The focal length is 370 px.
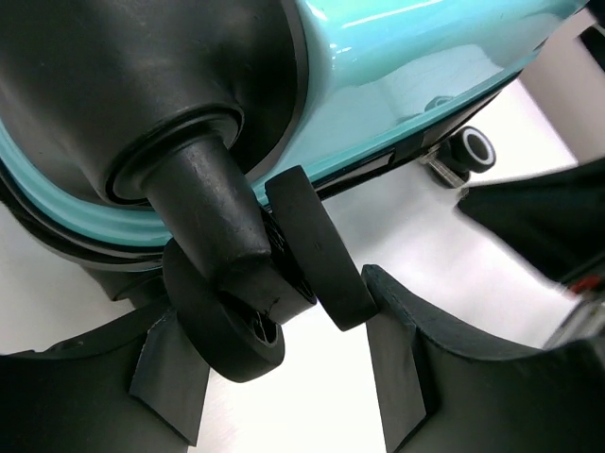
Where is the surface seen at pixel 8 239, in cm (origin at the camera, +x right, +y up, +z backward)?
(-20.2, -0.5, -25.0)

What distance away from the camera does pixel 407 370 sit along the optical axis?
8.0 centimetres

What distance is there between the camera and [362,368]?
31.7cm

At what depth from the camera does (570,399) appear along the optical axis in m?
0.036

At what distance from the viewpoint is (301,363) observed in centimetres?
29.9

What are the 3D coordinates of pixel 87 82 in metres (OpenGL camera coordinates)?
(-0.048, 0.033, -0.081)

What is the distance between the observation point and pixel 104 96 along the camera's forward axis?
8.1 cm

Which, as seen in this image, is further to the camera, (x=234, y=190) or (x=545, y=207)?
(x=545, y=207)

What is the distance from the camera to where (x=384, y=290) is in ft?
0.361

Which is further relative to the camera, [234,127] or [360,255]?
[360,255]

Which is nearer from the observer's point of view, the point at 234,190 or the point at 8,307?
the point at 234,190

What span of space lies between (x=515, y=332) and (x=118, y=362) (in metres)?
0.430

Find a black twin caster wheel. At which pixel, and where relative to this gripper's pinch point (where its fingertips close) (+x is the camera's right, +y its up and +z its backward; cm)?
(237,326), offset (-1.2, -0.9, 5.1)

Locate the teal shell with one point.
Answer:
[425, 57]

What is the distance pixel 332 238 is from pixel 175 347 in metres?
0.052

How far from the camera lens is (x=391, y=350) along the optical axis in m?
0.095

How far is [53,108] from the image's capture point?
0.277ft

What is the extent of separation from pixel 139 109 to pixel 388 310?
0.077 metres

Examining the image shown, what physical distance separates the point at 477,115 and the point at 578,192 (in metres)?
0.317
